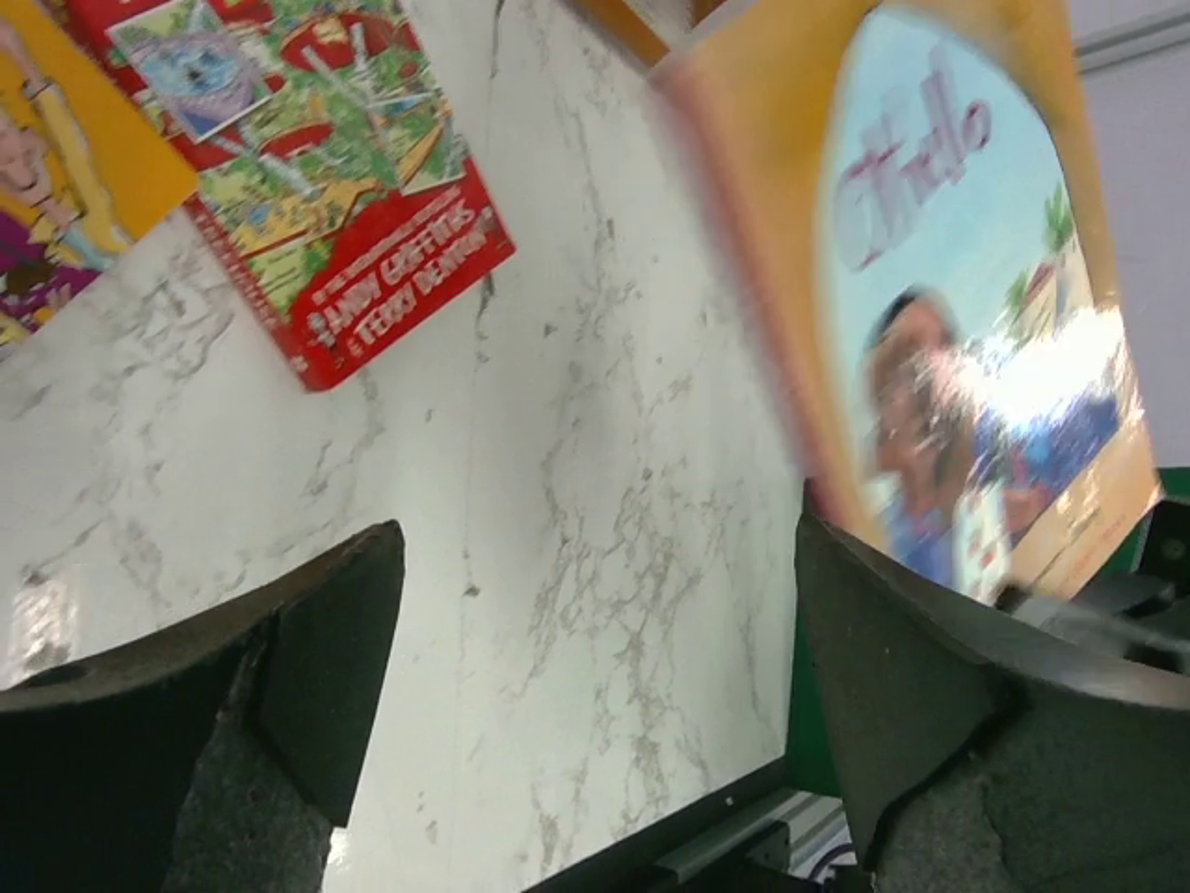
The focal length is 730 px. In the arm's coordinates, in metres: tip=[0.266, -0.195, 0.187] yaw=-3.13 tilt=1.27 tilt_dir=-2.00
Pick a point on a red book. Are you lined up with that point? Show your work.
Red book: at (344, 209)
Spot straight below the gripper: (192, 553)
Error right in the picture ≈ 0.037 m
Error up in the picture ≈ 0.136 m
Picture right, in the arm's axes = (cos(yaw), sin(yaw)) = (cos(-3.13), sin(-3.13)) = (-1.000, -0.012)
Picture up, in the arm's axes = (-sin(yaw), cos(yaw)) = (0.012, -1.000)
Move = error right × picture right + error up × picture up = 0.037 × (-1.000, -0.012) + 0.136 × (0.012, -1.000) = (-0.035, -0.136) m
New position = tip + move = (0.266, -0.195) + (-0.035, -0.136) = (0.231, -0.331) m
Distance to move = √((-0.035)² + (-0.136)²) = 0.140 m
Lined up (within 0.02 m)? 0.140 ≥ 0.02, so no
